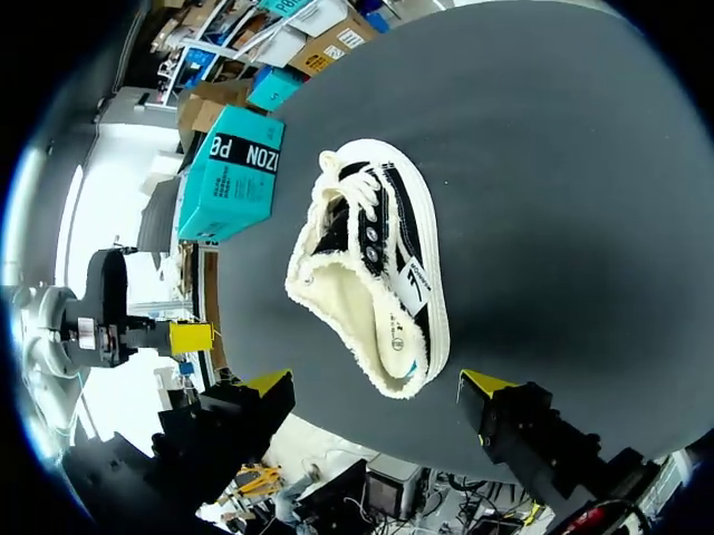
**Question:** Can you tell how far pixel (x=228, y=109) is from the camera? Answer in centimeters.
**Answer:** 28.7 cm

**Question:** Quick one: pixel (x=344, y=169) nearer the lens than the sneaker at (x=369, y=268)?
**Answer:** No

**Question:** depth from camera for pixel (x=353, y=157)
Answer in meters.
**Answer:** 0.210 m

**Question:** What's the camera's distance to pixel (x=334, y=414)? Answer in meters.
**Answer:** 0.301 m

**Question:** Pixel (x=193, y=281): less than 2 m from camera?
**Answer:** Yes

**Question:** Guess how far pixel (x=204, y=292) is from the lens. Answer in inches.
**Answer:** 42.8 in

